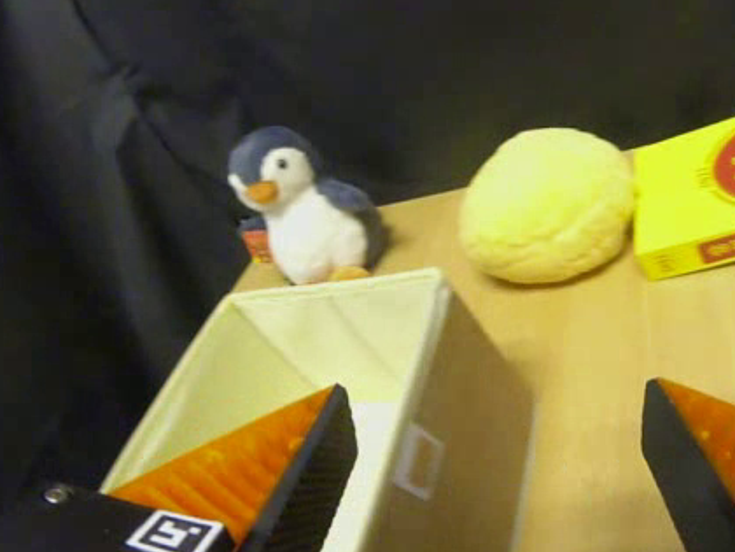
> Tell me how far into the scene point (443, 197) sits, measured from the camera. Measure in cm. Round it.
75 centimetres
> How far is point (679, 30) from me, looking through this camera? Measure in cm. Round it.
52 centimetres
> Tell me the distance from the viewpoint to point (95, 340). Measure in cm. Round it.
105 centimetres
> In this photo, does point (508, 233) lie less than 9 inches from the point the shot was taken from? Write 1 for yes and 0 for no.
0
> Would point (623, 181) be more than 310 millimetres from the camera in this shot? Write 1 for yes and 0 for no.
1
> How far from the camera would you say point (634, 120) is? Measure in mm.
632 millimetres
